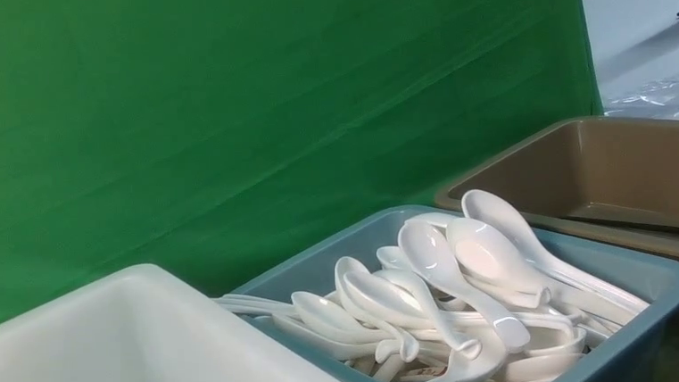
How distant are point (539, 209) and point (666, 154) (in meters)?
0.127

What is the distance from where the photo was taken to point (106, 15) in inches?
23.94

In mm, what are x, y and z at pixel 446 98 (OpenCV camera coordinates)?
(104, -90, 805)

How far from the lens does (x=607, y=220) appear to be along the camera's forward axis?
829 mm

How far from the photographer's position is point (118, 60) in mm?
617

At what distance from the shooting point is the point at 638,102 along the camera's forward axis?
3.669ft

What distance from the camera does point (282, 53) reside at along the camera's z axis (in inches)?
27.37

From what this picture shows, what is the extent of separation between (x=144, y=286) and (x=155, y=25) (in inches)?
8.00

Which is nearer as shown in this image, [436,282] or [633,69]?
[436,282]

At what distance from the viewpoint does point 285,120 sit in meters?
0.706

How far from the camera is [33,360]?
573 mm

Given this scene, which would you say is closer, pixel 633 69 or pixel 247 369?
pixel 247 369

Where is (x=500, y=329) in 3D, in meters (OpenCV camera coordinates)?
(0.106, 0.092, 0.536)

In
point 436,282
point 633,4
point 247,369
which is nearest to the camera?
point 247,369

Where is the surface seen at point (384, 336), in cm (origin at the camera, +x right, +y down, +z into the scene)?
(3.3, 10.6, 58.4)

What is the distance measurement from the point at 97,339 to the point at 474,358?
283 millimetres

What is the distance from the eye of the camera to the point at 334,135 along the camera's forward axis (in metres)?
0.737

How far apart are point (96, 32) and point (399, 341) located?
320 mm

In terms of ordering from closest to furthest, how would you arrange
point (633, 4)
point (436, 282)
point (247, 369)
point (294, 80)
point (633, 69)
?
1. point (247, 369)
2. point (436, 282)
3. point (294, 80)
4. point (633, 69)
5. point (633, 4)

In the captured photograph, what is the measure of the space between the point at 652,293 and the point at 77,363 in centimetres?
41.5

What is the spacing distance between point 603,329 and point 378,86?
12.28 inches

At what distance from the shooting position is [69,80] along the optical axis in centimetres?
59.8

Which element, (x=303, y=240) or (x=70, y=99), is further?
(x=303, y=240)
